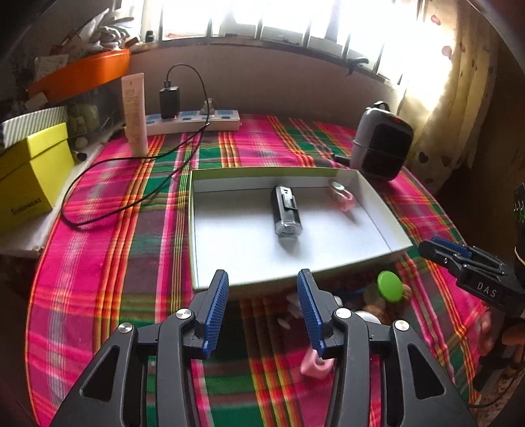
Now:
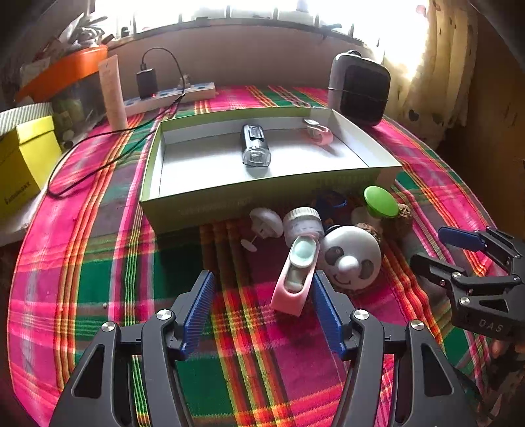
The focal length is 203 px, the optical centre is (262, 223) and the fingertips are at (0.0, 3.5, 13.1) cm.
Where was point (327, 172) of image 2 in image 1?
[350, 264]
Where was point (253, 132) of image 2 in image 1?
[286, 200]
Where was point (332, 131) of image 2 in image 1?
[355, 194]
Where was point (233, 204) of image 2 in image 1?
[273, 290]
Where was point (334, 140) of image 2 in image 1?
[356, 204]
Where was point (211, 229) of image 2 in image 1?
[250, 304]
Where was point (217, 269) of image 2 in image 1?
[256, 339]
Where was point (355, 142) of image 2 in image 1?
[374, 210]
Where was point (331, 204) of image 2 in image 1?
[352, 290]
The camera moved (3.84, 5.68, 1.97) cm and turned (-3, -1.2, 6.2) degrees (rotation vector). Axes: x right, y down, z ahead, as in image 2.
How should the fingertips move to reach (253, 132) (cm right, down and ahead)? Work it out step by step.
Same point in image 1: (286, 200)
Lens distortion: too large to triangulate
Estimated depth ~ 20.4 cm
Right of the camera ~ -1.0 cm
Down from the camera ~ -9.8 cm
Offset = (right, down, depth) - fingertips = (-1.0, -9.8, 20.4) - (0.0, 3.5, 13.1) = (-1.0, -13.3, 7.3) cm
Would closing now pinch that exact spot? no
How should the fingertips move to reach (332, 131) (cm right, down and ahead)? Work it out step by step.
Same point in image 1: (355, 194)
Lens distortion: too large to triangulate
Estimated depth ~ 26.6 cm
Right of the camera ~ 10.4 cm
Down from the camera ~ -13.6 cm
Offset = (right, down, depth) - fingertips = (10.4, -13.6, 26.6) - (0.0, 3.5, 13.1) = (10.4, -17.1, 13.5) cm
Would closing now pinch that exact spot? no
